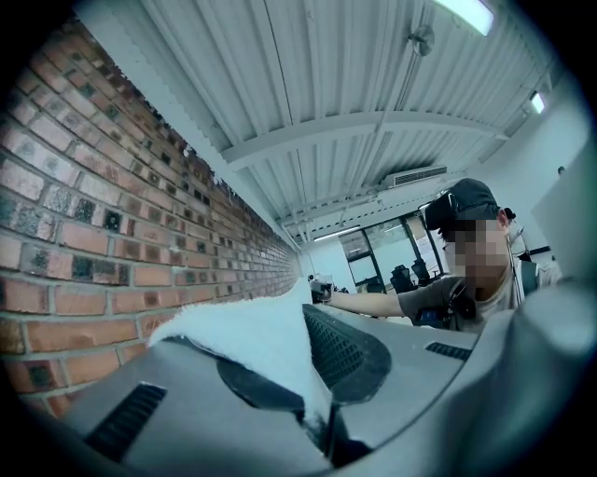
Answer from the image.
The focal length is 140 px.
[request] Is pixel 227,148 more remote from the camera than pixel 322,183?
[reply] nope
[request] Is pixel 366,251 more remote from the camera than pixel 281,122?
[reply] yep
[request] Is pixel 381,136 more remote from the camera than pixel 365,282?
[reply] nope
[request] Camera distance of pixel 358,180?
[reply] 213 cm
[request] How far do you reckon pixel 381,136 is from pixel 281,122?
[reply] 120 cm
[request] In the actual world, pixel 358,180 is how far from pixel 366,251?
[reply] 257 cm
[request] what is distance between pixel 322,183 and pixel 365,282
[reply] 335 cm
